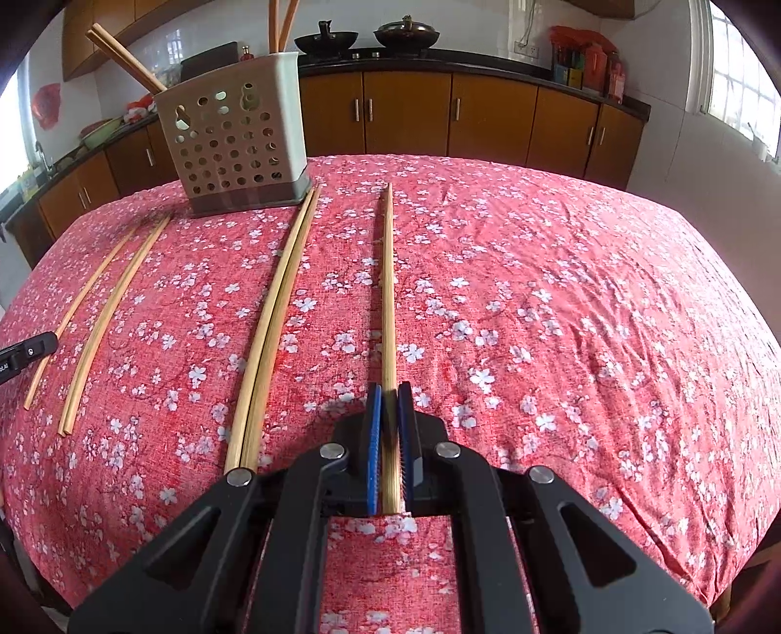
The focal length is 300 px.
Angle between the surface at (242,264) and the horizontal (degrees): 0 deg
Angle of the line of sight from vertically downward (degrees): 42 deg
